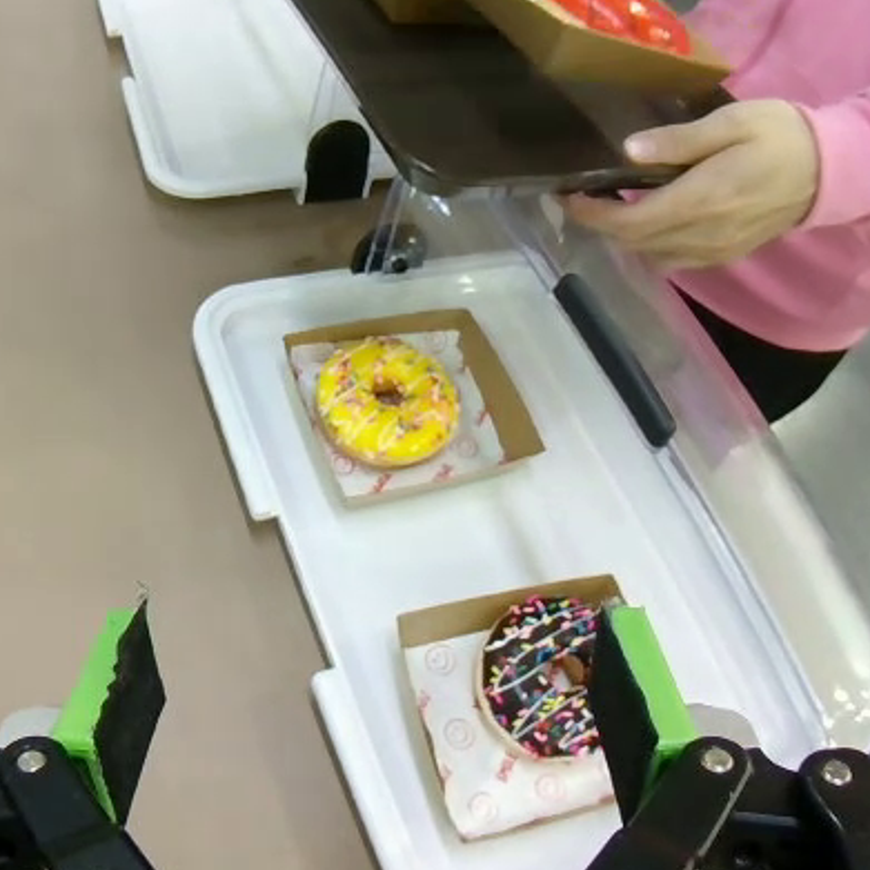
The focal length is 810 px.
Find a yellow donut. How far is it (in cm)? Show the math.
Position in the image: (388, 401)
Edge pixels: (317, 402), (457, 402)
Size in pixels = 457 − 317 = 140 px
Actual size ≈ 9.3 cm
Distance from the camera = focal length × actual size ÷ size in pixels = 810 × 9.3 ÷ 140 = 53.8 cm
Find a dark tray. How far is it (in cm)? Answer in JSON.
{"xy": [457, 105], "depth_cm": 40.1}
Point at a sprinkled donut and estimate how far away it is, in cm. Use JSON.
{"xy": [537, 661], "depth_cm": 41.5}
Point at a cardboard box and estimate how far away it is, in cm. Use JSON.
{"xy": [570, 52], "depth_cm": 36.3}
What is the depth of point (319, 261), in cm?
62.7
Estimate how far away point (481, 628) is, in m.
0.448
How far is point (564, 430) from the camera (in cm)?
55.6
